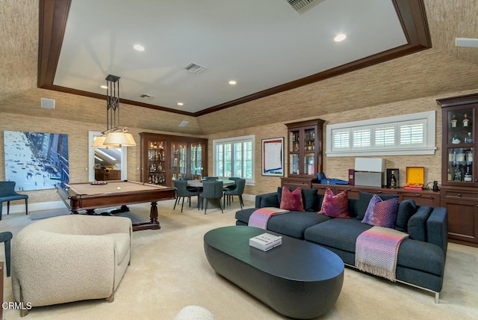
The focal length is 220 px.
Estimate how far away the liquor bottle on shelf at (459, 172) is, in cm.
376.0
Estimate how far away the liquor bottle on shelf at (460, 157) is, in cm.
377.0
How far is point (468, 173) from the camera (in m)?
3.660
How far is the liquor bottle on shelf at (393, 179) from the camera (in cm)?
464.8
